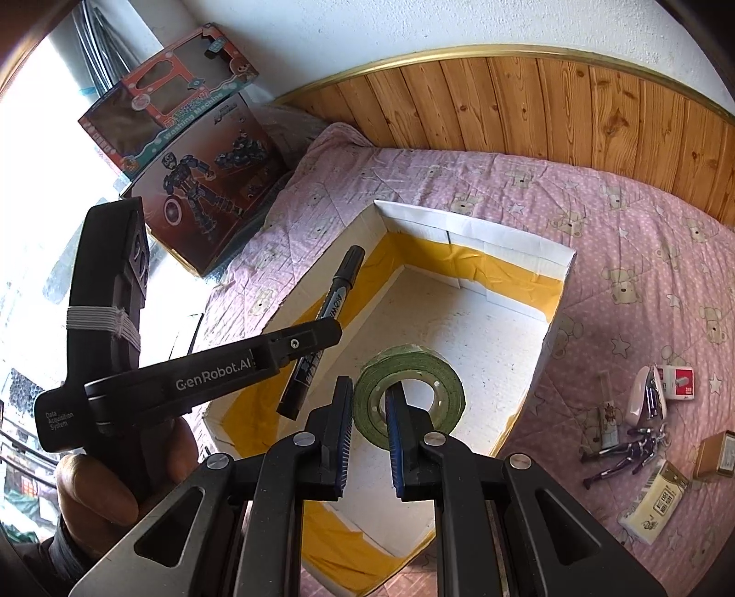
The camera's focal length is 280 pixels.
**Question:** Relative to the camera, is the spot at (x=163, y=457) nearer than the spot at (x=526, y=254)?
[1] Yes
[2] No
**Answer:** [1]

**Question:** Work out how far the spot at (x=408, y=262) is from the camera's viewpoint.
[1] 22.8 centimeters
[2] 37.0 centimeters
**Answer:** [2]

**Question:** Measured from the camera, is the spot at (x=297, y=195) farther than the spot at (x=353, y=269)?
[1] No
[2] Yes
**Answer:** [2]

